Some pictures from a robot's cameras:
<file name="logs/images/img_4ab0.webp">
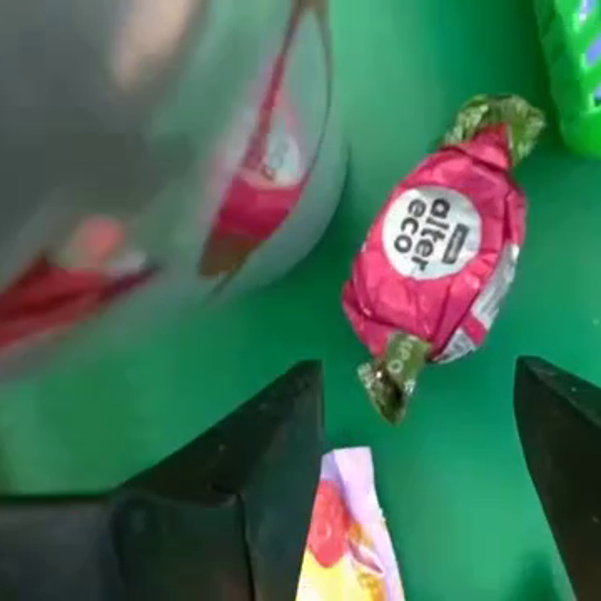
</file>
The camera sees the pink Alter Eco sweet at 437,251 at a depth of 11 cm.
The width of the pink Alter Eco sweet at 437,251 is 3 cm.
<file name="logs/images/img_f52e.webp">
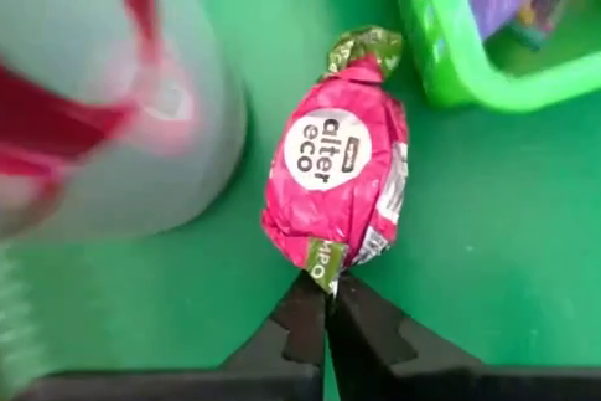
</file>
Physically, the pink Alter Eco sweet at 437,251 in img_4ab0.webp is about 7 cm in length.
